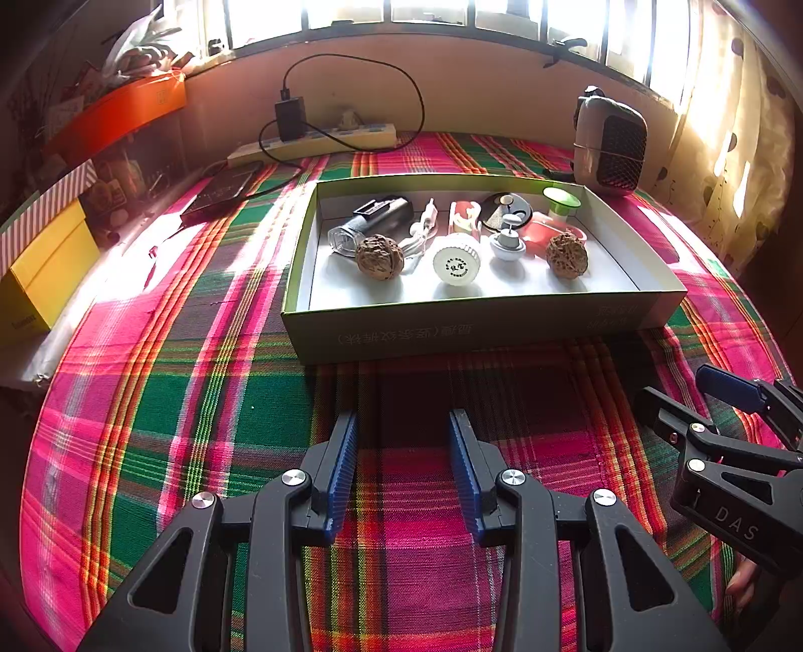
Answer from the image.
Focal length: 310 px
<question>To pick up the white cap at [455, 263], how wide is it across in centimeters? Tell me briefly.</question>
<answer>In reality, the white cap at [455, 263] is 2.7cm wide.</answer>
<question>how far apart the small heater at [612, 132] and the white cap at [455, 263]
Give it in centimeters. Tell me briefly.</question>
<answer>As the crow flies, the small heater at [612, 132] to the white cap at [455, 263] is 30.6cm.</answer>
